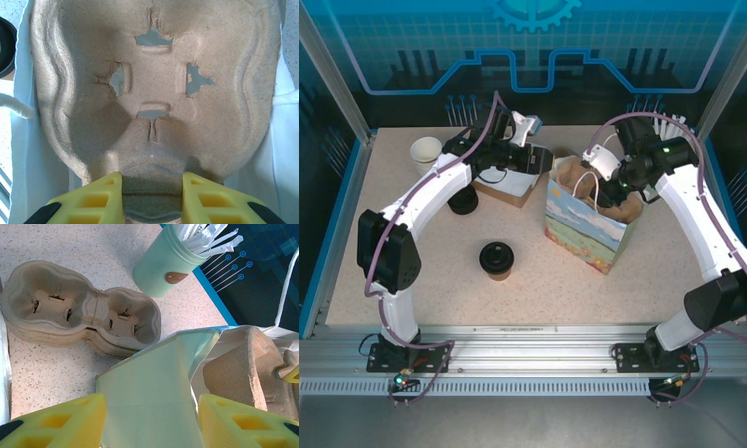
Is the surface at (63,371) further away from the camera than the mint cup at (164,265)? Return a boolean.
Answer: False
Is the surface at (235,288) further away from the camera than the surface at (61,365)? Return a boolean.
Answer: True
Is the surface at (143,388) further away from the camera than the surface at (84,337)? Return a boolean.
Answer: False
